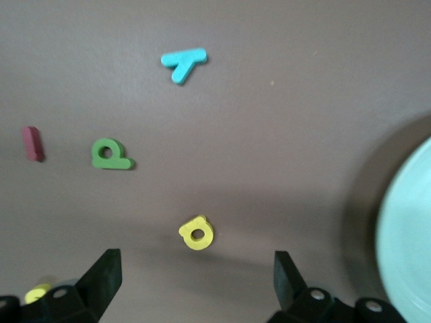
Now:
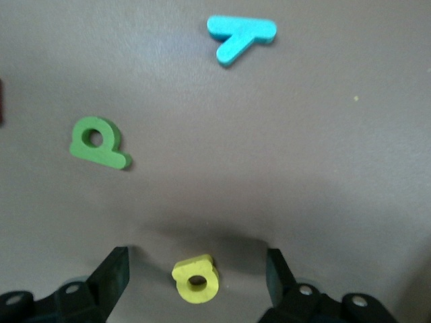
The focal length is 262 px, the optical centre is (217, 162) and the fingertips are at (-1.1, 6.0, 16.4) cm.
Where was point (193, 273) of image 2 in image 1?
[193, 228]
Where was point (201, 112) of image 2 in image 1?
[172, 118]
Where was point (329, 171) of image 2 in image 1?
[269, 135]
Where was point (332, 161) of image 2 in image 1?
[269, 128]
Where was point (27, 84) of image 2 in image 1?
[55, 128]
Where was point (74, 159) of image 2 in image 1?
[96, 170]
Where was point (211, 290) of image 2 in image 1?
[208, 238]
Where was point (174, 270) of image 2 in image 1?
[179, 229]
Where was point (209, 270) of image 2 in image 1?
[203, 224]
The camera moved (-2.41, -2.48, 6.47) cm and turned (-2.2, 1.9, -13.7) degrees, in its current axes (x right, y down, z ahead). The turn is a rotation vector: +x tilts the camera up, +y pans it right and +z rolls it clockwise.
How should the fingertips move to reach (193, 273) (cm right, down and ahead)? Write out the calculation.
Same point in image 1: (193, 228)
Lens distortion: small
Without the rotation = (193, 228) rotated by (2.2, -1.9, 13.7) degrees = (171, 209)
Disparity in y = 209 - 273 = -64 px
Pixels from centre = 209 - 162 = 47 px
Depth = (focal length × move down - pixels from centre × move ahead) / disparity = (262 × (-2.48) - 47 × 6.47) / (-64) = (-649.76 - 304.09) / (-64) = -953.85 / (-64) = 14.9 cm
Right of the camera = (x - centre x) × depth / focal length = (193 - 217) × 14.9 / 262 = -1.4 cm
Down from the camera = (y - centre y) × depth / focal length = (273 - 162) × 14.9 / 262 = 6.3 cm
From the fingertips = (right, down, depth) - fingertips = (-1.4, 6.3, 14.9) - (-1.1, 6.0, 16.4) = (-0.3, 0.3, -1.5) cm
Between the fingers? yes
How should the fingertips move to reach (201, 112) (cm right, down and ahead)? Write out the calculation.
Same point in image 1: (172, 118)
Lens distortion: small
Without the rotation = (172, 118) rotated by (2.2, -1.9, 13.7) degrees = (176, 97)
Disparity in x = 176 - 201 = -25 px
Pixels from centre = 176 - 217 = -41 px
Depth = (focal length × move right - pixels from centre × move ahead) / disparity = (262 × (-2.41) - (-41) × 6.47) / (-25) = (-631.42 - (-265.27)) / (-25) = -366.15 / (-25) = 14.6 cm
Right of the camera = (x - centre x) × depth / focal length = (201 - 217) × 14.6 / 262 = -0.9 cm
Down from the camera = (y - centre y) × depth / focal length = (112 - 162) × 14.6 / 262 = -2.8 cm
From the fingertips = (right, down, depth) - fingertips = (-0.9, -2.8, 14.6) - (-1.1, 6.0, 16.4) = (0.2, -8.8, -1.8) cm
Between the fingers? no
